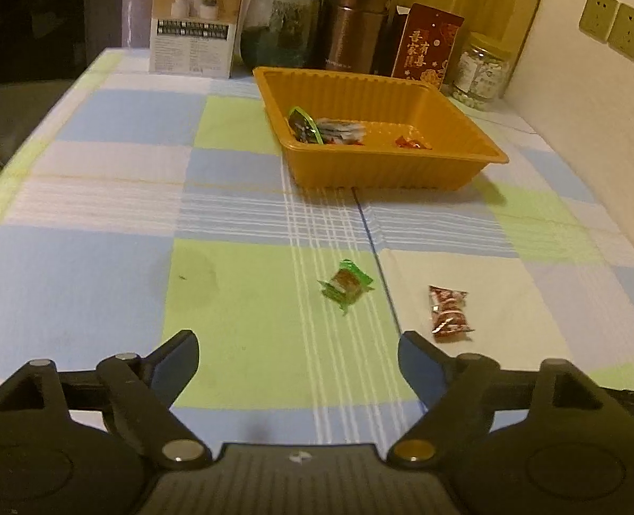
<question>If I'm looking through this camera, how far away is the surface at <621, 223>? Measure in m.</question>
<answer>0.521 m</answer>
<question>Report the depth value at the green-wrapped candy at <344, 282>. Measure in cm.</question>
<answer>31.3 cm</answer>
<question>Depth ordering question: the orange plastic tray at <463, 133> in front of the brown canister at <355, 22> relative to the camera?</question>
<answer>yes</answer>
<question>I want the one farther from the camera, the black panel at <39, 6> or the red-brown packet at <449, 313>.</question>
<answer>the black panel</answer>
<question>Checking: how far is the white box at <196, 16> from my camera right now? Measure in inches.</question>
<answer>19.3 in</answer>
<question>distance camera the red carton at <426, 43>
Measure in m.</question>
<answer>0.609 m</answer>
